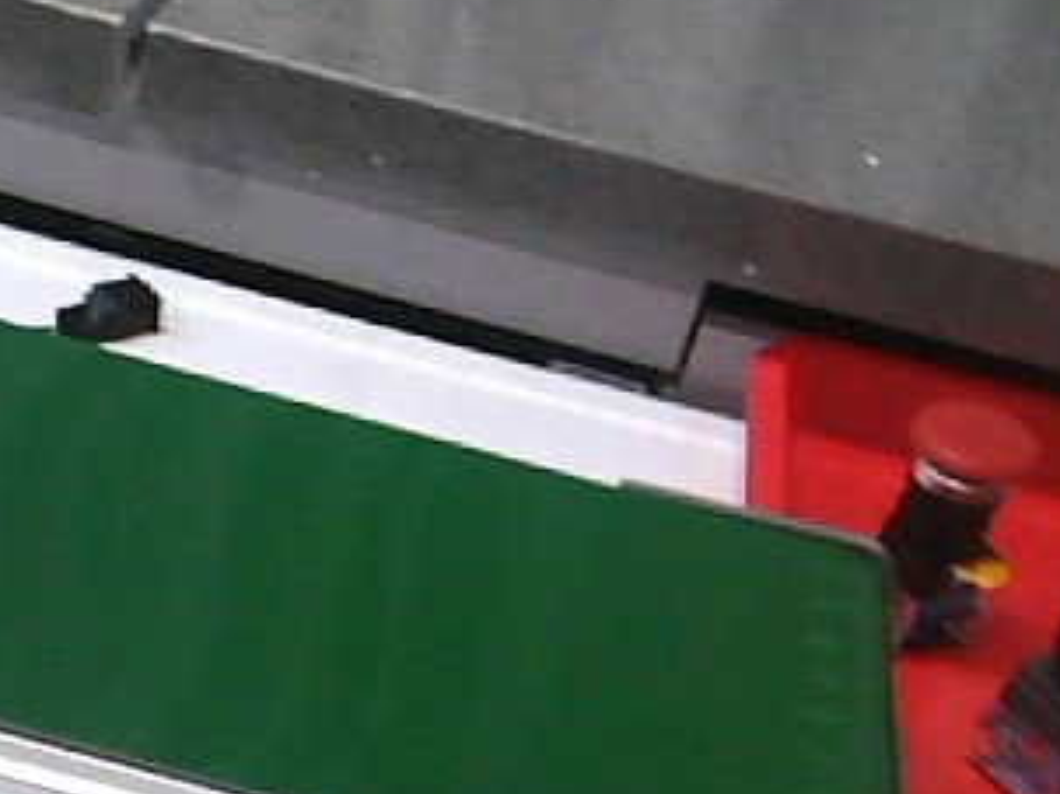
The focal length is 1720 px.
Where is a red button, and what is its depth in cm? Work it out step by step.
Pixel: (974, 438)
Endpoints: (915, 423), (1034, 463)
Span in pixels = √((1034 − 915)² + (463 − 423)²) = 126 px
Real span ≈ 3.5 cm
Distance from the camera = focal length × real span ÷ span in pixels = 1720 × 3.5 ÷ 126 = 47.8 cm
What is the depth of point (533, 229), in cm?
62.0
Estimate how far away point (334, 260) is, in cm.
66.1
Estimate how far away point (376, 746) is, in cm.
37.9
